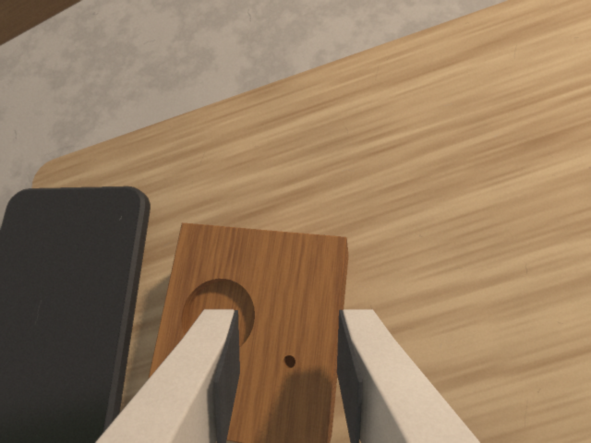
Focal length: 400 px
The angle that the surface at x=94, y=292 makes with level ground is 0 deg.
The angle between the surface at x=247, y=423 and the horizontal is 0 deg.
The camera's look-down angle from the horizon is 71 deg.
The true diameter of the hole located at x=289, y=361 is 0.4 cm.
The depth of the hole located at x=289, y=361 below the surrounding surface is 0.5 cm.
